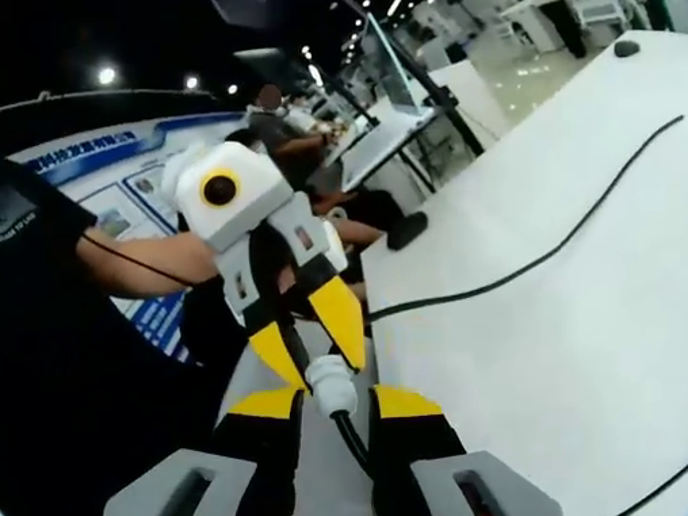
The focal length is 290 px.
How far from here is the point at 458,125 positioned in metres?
0.649

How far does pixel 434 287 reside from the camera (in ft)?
1.344

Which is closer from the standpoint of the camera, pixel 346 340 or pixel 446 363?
pixel 346 340

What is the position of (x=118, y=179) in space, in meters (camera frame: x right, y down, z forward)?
(-1.500, -0.521, 1.426)

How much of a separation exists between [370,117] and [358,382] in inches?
56.37

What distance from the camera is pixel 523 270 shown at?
30.2 cm

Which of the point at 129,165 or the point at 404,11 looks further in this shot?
the point at 404,11

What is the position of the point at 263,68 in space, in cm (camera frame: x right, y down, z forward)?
(-35.6, -87.1, 106.8)

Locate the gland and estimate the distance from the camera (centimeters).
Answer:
(328,382), 11.6 centimeters

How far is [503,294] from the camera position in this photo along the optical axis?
0.306m

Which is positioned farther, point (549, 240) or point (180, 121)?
point (180, 121)

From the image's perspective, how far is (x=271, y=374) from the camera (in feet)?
1.089

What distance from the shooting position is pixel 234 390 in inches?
11.69

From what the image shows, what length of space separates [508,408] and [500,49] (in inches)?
209.44

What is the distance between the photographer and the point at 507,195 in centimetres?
41.6

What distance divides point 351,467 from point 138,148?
2414 millimetres

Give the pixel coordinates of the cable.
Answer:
(352, 434)

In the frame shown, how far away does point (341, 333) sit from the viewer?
0.147 m

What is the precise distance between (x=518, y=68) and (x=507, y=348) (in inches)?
166.53
